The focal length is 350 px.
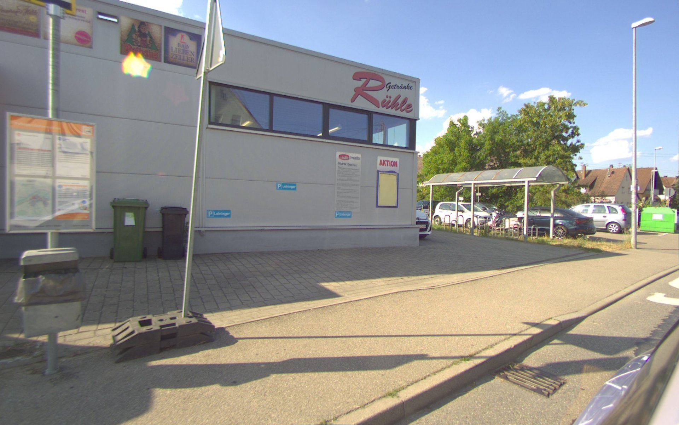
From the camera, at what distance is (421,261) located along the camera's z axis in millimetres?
8021

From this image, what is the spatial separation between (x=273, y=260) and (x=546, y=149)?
35.1m

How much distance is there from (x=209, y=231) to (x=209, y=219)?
24 centimetres

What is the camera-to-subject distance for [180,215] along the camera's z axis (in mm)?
6528

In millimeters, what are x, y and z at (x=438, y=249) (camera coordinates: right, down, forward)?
(2846, 1081, 9671)

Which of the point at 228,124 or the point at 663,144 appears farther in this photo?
the point at 663,144

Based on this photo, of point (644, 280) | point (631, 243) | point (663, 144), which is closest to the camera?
point (644, 280)

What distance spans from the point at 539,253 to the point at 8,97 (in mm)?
12701

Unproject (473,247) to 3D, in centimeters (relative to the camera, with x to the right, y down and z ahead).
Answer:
(418, 111, 1059)

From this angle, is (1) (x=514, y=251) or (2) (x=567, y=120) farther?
(2) (x=567, y=120)

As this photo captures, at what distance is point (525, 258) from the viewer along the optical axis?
31.5 ft

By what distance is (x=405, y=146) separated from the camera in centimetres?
1001

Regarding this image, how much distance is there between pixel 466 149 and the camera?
36.2 m

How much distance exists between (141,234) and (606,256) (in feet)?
40.4

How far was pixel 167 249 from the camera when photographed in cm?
643

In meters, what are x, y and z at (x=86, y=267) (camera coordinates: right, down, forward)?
(-3.75, 0.86, 5.31)

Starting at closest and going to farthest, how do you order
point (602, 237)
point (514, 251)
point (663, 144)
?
point (514, 251), point (602, 237), point (663, 144)

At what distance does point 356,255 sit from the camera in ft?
26.2

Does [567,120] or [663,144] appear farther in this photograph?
[663,144]

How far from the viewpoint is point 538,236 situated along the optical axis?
1476cm

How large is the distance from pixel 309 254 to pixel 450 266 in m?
3.16

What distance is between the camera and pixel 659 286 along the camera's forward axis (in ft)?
22.4

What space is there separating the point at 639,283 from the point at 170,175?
9.52 metres
